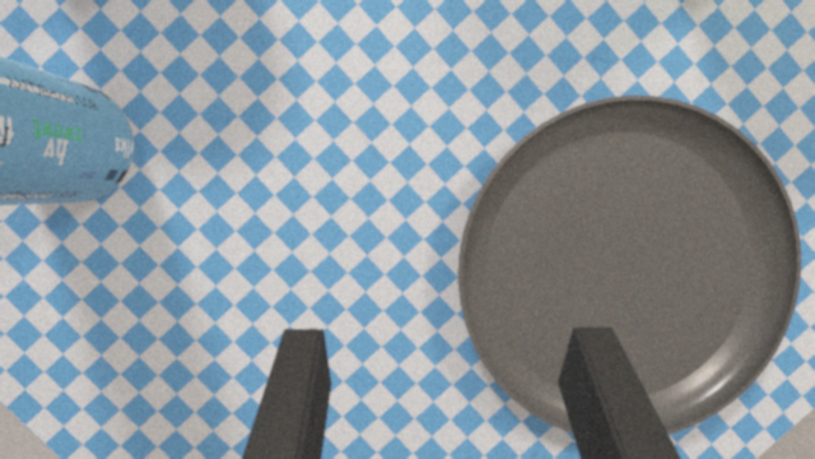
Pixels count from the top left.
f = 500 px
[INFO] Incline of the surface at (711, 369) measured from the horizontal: 24°
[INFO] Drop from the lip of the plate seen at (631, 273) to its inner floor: 1.2 centimeters
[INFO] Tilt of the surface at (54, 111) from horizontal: 90°
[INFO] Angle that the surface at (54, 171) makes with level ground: 90°
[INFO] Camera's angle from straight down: 5°
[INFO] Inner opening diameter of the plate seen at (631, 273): 15.5 centimeters
